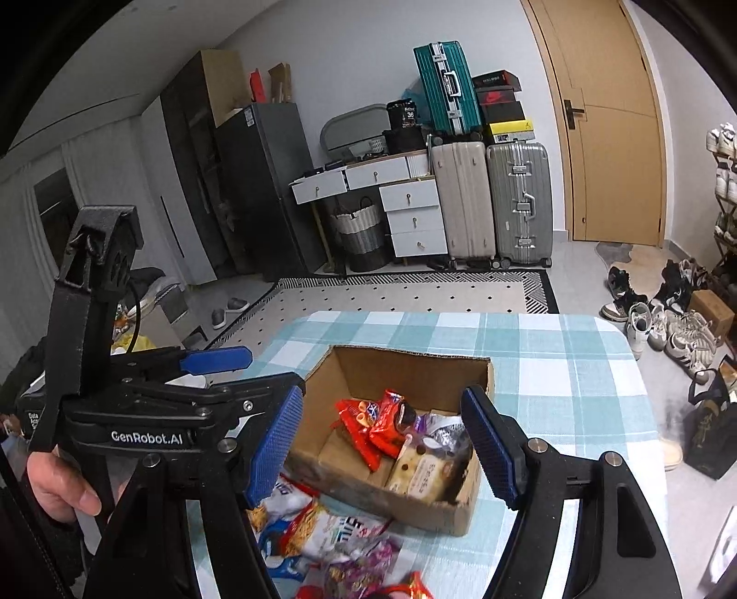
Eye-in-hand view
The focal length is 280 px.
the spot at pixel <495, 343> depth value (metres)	0.4
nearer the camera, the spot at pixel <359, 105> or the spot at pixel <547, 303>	spot at pixel <547, 303>
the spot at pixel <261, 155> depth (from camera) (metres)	1.6
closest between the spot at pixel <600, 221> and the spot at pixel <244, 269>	spot at pixel <600, 221>
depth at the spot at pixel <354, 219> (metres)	1.7
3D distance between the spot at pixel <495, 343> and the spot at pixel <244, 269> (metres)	2.6
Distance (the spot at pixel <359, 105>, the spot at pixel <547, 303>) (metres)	1.8
